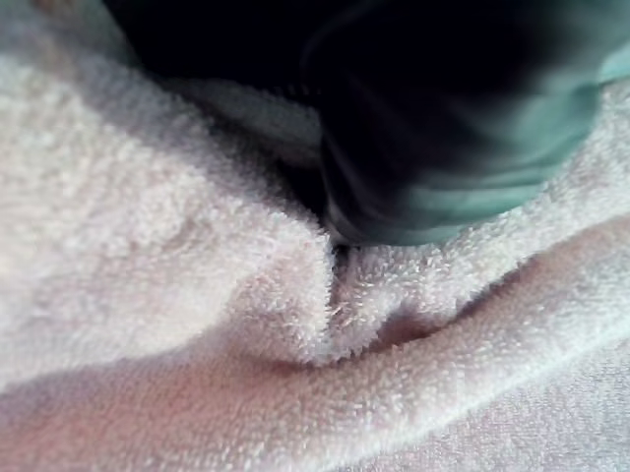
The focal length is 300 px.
(1) What is the distance between the camera and pixel column 408, row 167 (millimetres)? Tell me briefly.
Solution: 62 mm or so.
(2) Give the 3D distance separating pixel column 408, row 167 and pixel column 308, row 125. Give it in millimetres. Tell me briefly.
Solution: I get 35 mm.
(3) Estimate, in the real 3D scene, the distance from pixel column 160, row 122 to pixel column 94, row 152. Give it in millimetres. Tell me briefly.
Solution: Just about 20 mm.
(4) Tell me how far it is between pixel column 126, row 33 and pixel column 70, row 184. Give it in millimetres. Tell me briefly.
Solution: Roughly 45 mm.
(5) Distance of pixel column 126, row 33 from the lens (millimetres)? Tell me briefly.
Solution: About 81 mm.
